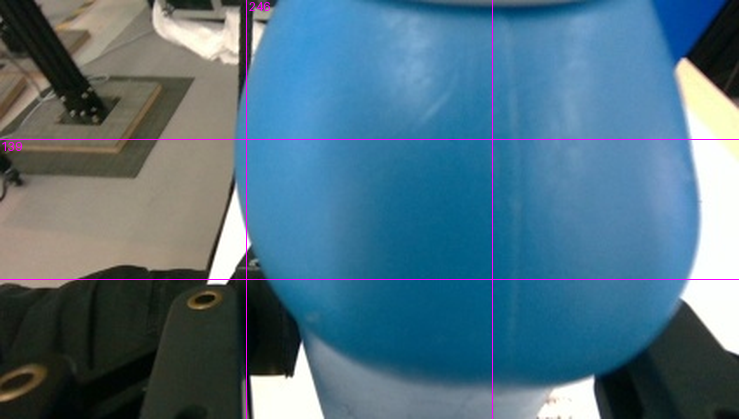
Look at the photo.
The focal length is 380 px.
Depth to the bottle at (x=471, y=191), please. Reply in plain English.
I'd estimate 0.052 metres.
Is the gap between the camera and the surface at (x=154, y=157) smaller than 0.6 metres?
no
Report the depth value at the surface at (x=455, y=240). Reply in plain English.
Approximately 0.053 metres.
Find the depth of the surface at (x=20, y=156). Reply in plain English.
It's about 1.316 metres away.
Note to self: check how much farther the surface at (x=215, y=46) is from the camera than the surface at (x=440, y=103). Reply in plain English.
Just about 1.611 metres.
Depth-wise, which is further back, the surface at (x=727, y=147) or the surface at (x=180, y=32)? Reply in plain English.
The surface at (x=180, y=32) is further away.
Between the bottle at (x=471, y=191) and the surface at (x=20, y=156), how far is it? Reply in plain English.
Somewhere around 1.776 metres.
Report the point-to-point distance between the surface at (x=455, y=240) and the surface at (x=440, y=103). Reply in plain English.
About 0.019 metres, straight-line.
